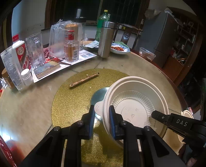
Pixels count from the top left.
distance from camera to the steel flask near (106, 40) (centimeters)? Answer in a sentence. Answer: It's roughly 32.5 cm from the lens.
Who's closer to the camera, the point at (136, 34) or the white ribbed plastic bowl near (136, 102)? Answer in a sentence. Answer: The white ribbed plastic bowl near (136, 102) sits closer.
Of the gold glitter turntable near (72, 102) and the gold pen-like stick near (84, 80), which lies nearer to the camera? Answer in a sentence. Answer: It's the gold glitter turntable.
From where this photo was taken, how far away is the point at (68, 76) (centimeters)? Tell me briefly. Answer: Maybe 28.6 cm.
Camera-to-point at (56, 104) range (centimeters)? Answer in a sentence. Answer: Its depth is about 18.3 cm.
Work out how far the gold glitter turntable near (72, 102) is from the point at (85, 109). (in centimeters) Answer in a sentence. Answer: It's about 3.9 cm.
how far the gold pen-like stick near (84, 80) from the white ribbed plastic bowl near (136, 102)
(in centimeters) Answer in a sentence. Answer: I get 16.8 cm.
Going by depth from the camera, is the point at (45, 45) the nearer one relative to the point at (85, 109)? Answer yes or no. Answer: no
